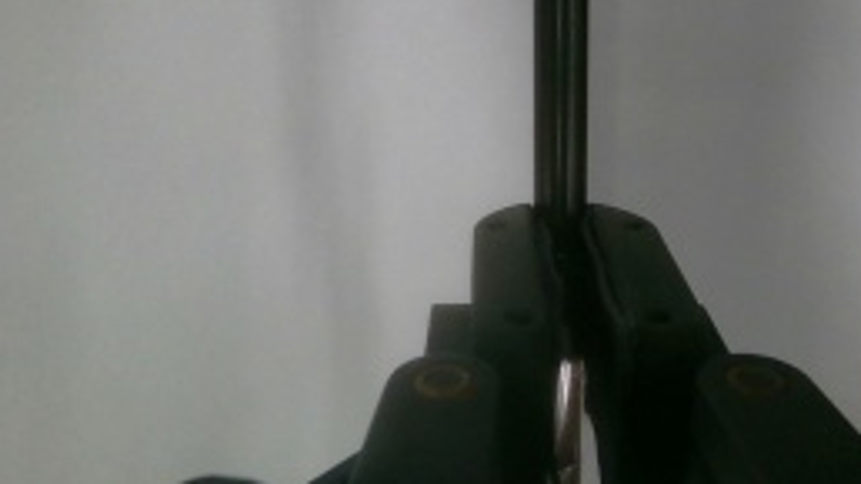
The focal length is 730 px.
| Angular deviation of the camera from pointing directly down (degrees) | 2° |
